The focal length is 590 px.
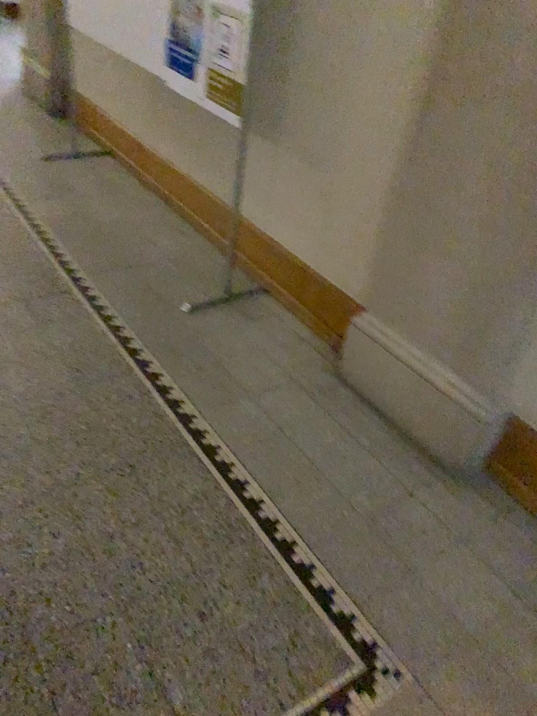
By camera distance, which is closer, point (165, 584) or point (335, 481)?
point (165, 584)

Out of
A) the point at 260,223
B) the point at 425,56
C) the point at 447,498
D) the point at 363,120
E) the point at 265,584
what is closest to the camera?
the point at 265,584

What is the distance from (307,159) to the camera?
7.54 ft

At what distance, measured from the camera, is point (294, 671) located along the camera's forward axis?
1328mm

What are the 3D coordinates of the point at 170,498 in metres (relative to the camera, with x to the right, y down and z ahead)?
(-0.27, 0.42, 1.67)

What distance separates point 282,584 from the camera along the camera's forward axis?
1.50m

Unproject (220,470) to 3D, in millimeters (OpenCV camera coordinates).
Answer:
(-140, 360, 1782)

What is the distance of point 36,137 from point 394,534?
3.47 m

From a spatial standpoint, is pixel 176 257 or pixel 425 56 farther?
pixel 176 257

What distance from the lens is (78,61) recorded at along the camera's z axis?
151 inches

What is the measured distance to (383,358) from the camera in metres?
2.01

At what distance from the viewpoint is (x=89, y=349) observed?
7.05 ft

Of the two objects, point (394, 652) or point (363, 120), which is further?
point (363, 120)

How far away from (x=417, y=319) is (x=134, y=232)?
1.63 meters

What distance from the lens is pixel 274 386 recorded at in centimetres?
213

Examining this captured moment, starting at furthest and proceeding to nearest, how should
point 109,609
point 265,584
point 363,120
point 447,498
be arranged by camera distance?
1. point 363,120
2. point 447,498
3. point 265,584
4. point 109,609

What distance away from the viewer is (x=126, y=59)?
9.06 feet

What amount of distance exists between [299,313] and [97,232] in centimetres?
112

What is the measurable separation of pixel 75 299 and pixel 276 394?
3.08 feet

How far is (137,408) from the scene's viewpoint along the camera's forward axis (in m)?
1.94

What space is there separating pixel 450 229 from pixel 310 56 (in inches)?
36.1

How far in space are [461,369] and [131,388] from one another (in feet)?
3.54

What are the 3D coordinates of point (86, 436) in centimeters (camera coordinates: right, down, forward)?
(-55, 26, 181)
